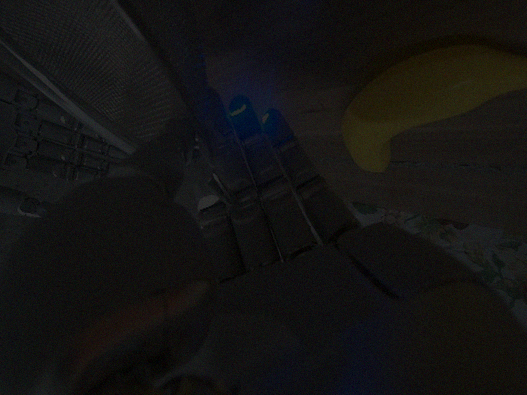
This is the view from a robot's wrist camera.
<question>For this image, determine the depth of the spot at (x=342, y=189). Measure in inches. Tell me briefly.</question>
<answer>Estimated at 20 in.</answer>
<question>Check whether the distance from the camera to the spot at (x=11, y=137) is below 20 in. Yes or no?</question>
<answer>yes</answer>
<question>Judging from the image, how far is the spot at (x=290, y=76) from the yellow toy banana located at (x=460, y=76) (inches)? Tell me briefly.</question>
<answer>I get 4 in.</answer>
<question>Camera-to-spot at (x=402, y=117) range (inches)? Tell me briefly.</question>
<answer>It's 6 in away.</answer>
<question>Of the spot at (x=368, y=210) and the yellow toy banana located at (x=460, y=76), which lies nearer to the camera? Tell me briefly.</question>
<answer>The yellow toy banana located at (x=460, y=76) is closer.</answer>
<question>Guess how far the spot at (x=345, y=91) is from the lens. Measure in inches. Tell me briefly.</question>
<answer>Roughly 7 in.</answer>
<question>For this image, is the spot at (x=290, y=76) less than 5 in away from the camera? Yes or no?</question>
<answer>no</answer>
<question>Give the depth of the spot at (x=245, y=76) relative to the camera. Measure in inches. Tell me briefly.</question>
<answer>It's 8 in away.</answer>
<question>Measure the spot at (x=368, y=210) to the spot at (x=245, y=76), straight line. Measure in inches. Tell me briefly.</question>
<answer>approx 18 in</answer>
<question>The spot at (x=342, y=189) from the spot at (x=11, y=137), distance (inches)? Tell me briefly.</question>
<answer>About 19 in.</answer>
